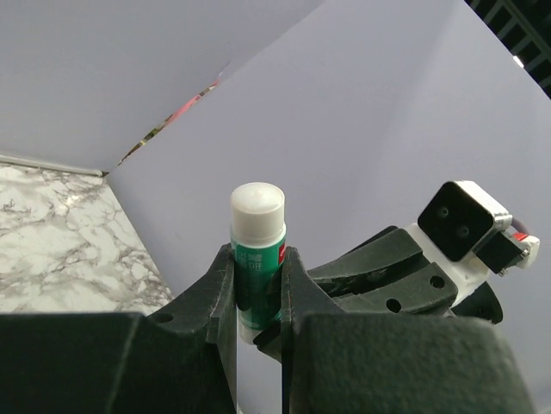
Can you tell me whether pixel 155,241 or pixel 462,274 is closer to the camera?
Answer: Pixel 462,274
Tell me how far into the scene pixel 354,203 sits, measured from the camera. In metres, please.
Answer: About 0.776 m
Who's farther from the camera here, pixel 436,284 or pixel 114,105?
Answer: Pixel 114,105
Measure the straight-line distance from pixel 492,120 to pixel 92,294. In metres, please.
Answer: About 0.878 m
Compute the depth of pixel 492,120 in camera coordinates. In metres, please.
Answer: About 0.710 m
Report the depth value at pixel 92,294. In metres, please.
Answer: About 0.622 m
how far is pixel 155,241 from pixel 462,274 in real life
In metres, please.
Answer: About 0.801 m
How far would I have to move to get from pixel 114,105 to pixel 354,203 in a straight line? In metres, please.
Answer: About 0.573 m
